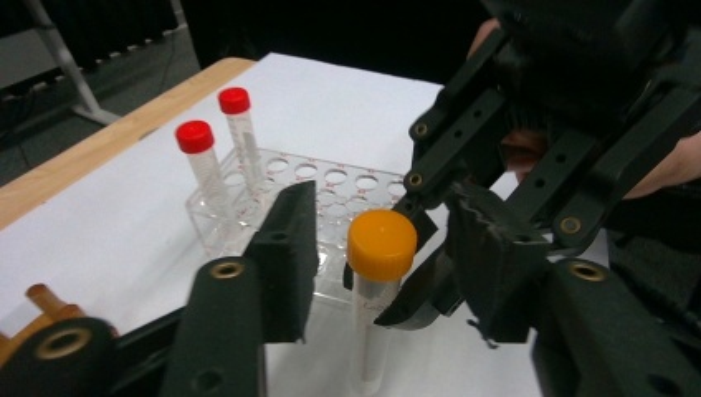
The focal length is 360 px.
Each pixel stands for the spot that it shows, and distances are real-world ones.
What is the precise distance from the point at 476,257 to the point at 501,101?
3.29 inches

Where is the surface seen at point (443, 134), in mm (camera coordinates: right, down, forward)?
(38, -26, 148)

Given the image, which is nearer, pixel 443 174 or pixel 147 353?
pixel 147 353

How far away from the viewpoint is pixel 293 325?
8.3 centimetres

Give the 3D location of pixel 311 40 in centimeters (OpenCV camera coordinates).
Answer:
(-13.5, -55.0, 124.1)

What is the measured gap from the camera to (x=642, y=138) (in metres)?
0.105

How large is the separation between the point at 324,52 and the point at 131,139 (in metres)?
0.901

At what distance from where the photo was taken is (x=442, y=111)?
0.493 feet

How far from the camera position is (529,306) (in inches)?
2.97

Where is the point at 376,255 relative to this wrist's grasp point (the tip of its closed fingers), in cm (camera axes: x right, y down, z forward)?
(-0.2, 0.9, -1.1)

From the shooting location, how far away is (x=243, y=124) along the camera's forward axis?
25.7 cm

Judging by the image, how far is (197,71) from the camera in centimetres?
198.5

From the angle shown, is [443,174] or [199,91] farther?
[199,91]

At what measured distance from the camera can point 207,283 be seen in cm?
6.8

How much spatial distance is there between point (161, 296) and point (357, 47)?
1.026 m

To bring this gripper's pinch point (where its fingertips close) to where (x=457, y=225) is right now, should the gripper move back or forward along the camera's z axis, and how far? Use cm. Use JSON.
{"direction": "back", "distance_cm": 2.2}

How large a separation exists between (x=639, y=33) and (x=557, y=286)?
0.082m

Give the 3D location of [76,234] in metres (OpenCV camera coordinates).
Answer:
(-0.247, 0.032, 0.322)

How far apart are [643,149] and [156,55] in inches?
101.44

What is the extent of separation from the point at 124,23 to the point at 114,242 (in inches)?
92.83

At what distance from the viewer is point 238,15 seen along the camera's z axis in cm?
140.2

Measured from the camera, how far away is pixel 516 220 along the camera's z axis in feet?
0.256

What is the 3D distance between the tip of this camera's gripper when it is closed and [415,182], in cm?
4.0

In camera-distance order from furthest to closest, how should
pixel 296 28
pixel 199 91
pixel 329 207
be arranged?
pixel 296 28 > pixel 199 91 > pixel 329 207

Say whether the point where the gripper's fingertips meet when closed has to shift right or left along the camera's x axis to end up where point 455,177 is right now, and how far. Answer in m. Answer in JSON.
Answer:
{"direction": "right", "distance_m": 0.035}

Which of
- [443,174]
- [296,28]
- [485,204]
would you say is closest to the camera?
[485,204]

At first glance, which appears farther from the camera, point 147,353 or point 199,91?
point 199,91
